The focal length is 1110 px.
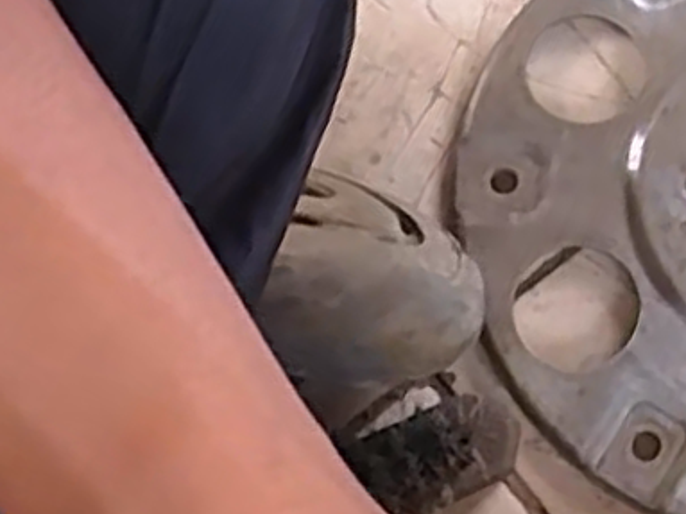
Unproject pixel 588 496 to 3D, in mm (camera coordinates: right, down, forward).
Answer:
(91, 89, 407)

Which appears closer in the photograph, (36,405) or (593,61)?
(36,405)

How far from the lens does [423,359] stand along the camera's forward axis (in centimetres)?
35.5

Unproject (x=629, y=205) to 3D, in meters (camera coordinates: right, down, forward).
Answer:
(0.111, -0.020, 0.421)

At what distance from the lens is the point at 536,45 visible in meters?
0.456

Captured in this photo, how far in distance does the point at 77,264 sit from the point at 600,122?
0.261m

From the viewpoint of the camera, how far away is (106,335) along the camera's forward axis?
0.232 meters

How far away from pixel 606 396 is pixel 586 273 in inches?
1.99

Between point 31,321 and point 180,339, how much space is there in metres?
0.028

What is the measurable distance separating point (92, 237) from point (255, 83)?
7.3cm

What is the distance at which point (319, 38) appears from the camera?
30.1cm

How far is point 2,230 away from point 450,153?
24.9 cm

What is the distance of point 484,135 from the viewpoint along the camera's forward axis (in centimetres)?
44.4

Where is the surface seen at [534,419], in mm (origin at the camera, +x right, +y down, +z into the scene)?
(72, 61, 413)

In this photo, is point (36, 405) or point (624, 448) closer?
point (36, 405)

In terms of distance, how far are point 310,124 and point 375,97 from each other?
0.163 metres

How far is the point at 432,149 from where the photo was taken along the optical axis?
0.455 m

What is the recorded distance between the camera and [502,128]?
44.2 cm

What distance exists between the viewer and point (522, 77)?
1.462 ft

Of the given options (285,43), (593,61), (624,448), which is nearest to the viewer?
(285,43)

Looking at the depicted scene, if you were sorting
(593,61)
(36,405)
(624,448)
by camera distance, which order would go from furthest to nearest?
1. (593,61)
2. (624,448)
3. (36,405)

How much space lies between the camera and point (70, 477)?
23.2cm

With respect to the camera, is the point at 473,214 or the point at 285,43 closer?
the point at 285,43
